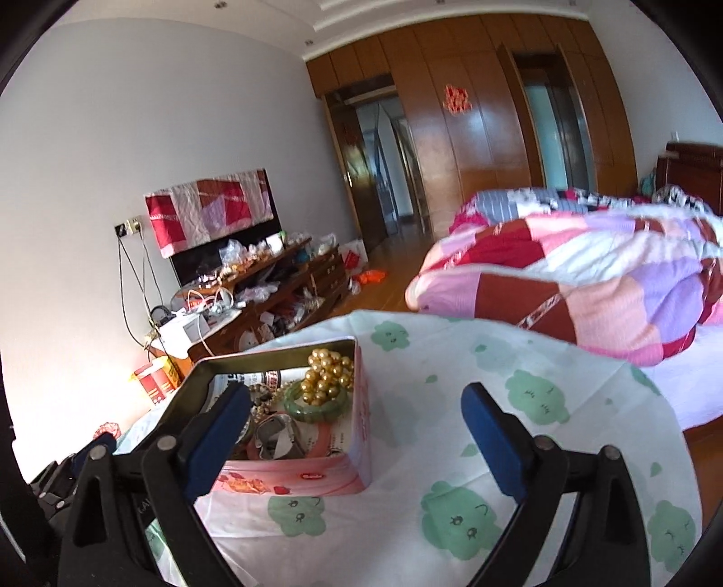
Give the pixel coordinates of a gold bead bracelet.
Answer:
(326, 373)

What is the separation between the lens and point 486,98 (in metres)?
1.940

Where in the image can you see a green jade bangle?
[316,409]

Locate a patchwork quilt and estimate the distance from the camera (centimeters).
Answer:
(588,280), 39.1 centimeters

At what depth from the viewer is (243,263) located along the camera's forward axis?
1367mm

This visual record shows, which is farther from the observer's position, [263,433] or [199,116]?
[199,116]

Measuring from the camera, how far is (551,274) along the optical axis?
473mm

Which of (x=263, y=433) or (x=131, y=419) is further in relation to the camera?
(x=131, y=419)

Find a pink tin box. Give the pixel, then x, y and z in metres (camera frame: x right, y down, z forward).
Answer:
[298, 479], at (-0.036, 0.116, 0.159)

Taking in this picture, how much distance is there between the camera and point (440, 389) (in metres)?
0.237

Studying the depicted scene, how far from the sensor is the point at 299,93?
232.9cm

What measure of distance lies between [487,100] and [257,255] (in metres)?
2.651

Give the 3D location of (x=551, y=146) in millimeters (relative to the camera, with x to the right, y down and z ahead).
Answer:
(2489, -2017, 2331)

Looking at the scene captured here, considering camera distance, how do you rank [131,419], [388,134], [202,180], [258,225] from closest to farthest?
[131,419]
[202,180]
[258,225]
[388,134]

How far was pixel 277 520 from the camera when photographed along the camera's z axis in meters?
0.152

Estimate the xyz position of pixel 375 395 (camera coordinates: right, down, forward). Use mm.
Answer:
(22, 84, 255)

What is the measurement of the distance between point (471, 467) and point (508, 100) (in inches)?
123.52

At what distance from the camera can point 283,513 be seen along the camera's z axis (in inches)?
6.22

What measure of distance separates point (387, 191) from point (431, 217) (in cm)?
133.6

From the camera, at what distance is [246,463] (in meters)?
0.156

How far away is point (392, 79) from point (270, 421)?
356.8 centimetres
